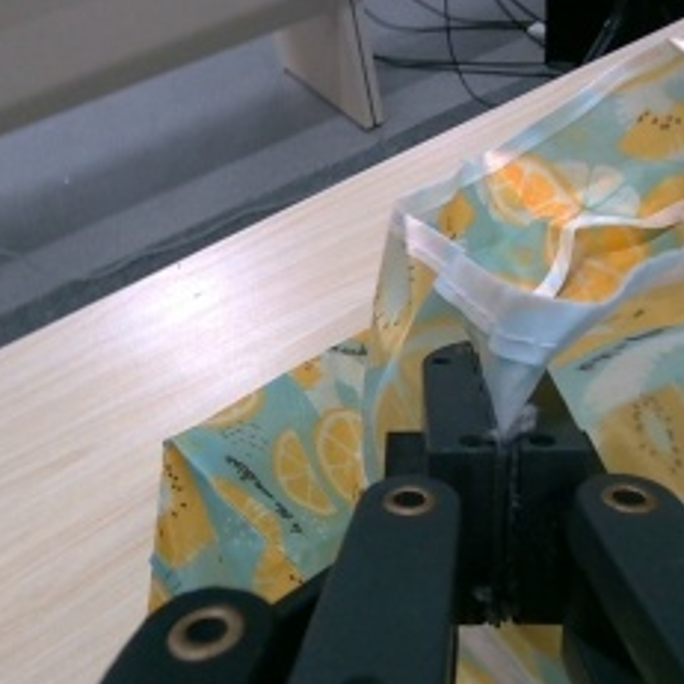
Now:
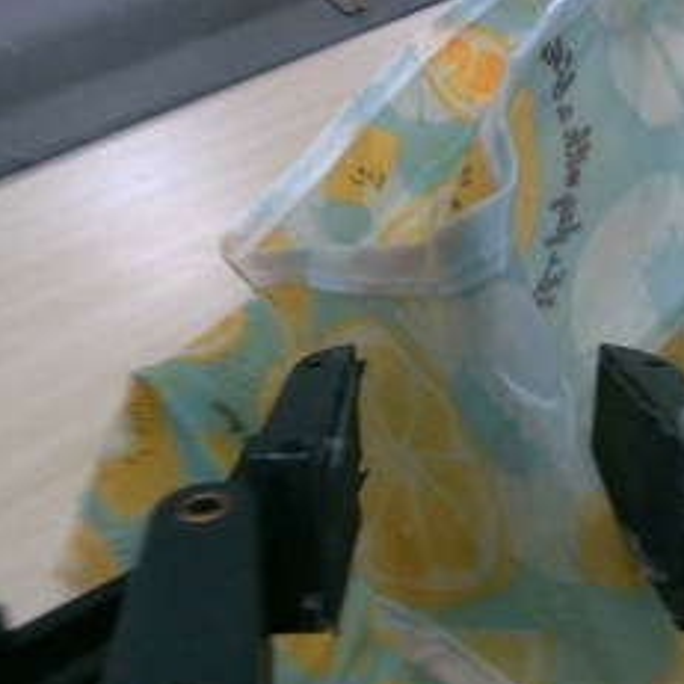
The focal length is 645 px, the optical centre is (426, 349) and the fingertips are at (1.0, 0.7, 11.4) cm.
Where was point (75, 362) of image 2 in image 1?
[151, 452]
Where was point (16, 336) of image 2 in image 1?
[101, 434]
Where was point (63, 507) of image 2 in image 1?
[144, 575]
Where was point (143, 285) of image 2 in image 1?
[205, 384]
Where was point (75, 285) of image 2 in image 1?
[149, 388]
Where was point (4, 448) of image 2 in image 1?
[94, 528]
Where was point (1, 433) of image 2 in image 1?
[91, 515]
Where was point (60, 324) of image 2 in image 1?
[138, 421]
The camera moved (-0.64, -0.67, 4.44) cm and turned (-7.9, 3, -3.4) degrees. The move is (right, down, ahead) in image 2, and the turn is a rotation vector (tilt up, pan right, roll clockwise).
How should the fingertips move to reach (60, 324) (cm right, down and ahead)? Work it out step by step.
Same point in image 1: (138, 421)
Lens distortion: small
Corrected for the turn = (138, 421) rotated by (7.9, -3, 3.4) degrees = (97, 314)
Shift in x = 97 - 60 = 37 px
Pixels from centre = 97 - 426 = -329 px
Depth = (focal length × move right - pixels from centre × move ahead) / shift = (645 × (-0.64) - (-329) × 4.44) / 37 = (-412.8 - (-1460.76)) / 37 = 1047.96 / 37 = 28.3 cm
Right of the camera ≈ -16.2 cm
Down from the camera ≈ -1.1 cm
From the fingertips = (right, down, depth) - fingertips = (-16.2, -1.1, 28.3) - (1.0, 0.7, 11.4) = (-17.2, -1.8, 16.9) cm
If I closed now, would that point be between the fingertips? no
